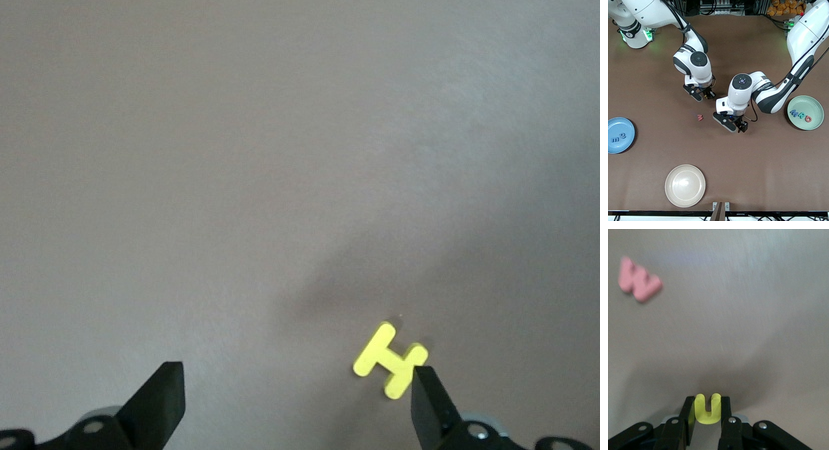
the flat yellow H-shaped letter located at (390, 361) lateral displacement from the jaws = right 1.8 in
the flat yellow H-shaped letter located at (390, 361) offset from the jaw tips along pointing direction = 1.6 in
